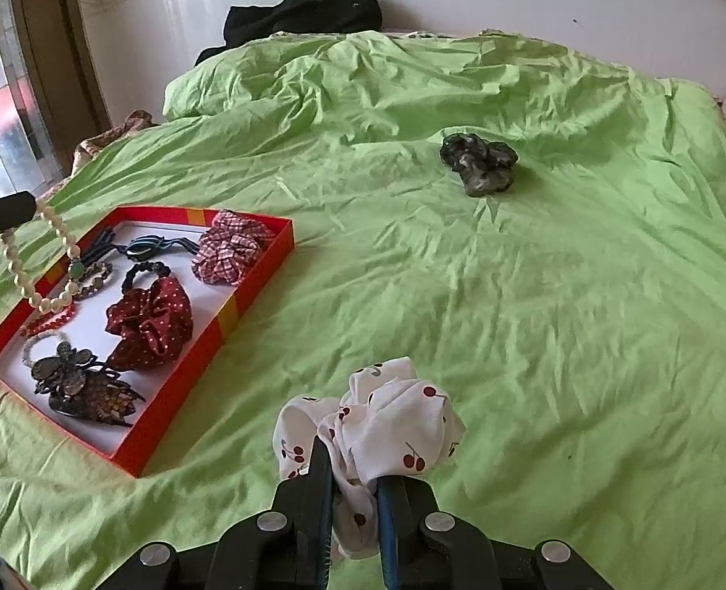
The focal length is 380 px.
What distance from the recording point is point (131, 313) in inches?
10.51

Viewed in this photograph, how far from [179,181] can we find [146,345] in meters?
0.364

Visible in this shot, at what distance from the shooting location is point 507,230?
379 millimetres

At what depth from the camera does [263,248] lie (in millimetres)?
347

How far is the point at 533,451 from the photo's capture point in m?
0.206

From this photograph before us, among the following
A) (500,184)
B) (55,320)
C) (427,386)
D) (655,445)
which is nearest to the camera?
(427,386)

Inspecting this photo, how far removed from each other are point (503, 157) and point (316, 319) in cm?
31.2

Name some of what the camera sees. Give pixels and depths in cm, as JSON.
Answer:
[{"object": "dark green scrunchie", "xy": [478, 164], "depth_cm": 42.2}, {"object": "dark red dotted scrunchie", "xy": [150, 324], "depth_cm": 24.4}, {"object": "red-rimmed tray", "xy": [256, 287], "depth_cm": 31.4}, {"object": "white cherry-print scrunchie", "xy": [386, 410], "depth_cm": 10.1}, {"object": "wrinkled green sheet", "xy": [602, 324], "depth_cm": 28.2}]

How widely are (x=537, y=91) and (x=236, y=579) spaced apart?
611mm

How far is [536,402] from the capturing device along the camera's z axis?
23.4 centimetres

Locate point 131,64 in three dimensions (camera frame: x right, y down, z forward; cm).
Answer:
(-72.7, -78.9, 90.3)

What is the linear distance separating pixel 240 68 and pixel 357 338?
60.3 cm

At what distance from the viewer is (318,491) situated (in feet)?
0.279

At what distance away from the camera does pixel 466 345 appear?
27.4 cm

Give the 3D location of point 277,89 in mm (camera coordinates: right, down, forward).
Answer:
(-149, -381, 611)

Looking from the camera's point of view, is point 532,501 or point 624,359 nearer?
point 532,501

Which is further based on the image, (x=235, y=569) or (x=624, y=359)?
(x=624, y=359)

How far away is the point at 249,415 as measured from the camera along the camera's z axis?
0.765 feet
